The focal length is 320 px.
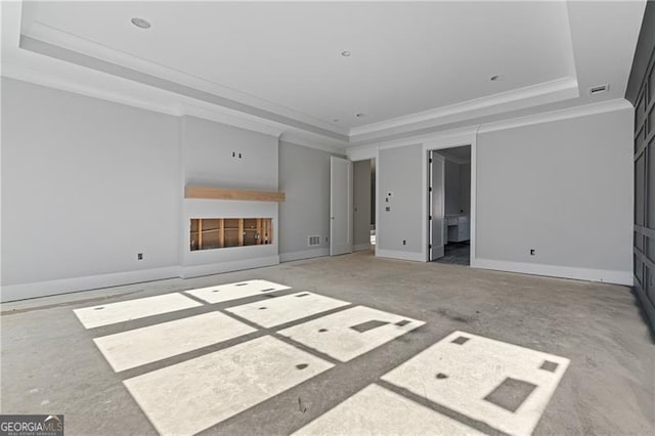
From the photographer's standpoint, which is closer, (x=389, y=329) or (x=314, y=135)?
(x=389, y=329)

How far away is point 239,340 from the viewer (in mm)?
2678

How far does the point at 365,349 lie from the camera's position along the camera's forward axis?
2.48m

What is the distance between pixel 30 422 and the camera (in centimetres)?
163

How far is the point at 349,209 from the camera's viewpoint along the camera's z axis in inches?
331

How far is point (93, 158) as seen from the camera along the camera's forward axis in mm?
4469

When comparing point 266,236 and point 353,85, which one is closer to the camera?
point 353,85

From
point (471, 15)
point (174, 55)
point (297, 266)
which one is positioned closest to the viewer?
point (471, 15)

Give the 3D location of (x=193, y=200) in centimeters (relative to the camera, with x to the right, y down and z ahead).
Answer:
(-224, -30, 536)

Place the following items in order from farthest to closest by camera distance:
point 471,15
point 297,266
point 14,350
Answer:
point 297,266 → point 471,15 → point 14,350

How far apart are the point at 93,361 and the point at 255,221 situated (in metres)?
4.31

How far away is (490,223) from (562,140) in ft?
5.86

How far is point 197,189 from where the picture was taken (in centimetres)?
523

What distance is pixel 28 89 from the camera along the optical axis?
156 inches

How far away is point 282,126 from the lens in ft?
20.7

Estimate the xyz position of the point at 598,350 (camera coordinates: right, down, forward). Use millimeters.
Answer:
(2098, 1027, 2479)

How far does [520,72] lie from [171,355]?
5.26 metres

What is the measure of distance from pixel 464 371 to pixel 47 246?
496 centimetres

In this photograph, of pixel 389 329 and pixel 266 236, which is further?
pixel 266 236

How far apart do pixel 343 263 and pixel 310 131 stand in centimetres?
289

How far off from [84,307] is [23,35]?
297cm

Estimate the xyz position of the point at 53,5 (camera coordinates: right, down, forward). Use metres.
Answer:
(-2.57, -1.99, 3.00)

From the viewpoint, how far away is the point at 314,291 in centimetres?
438
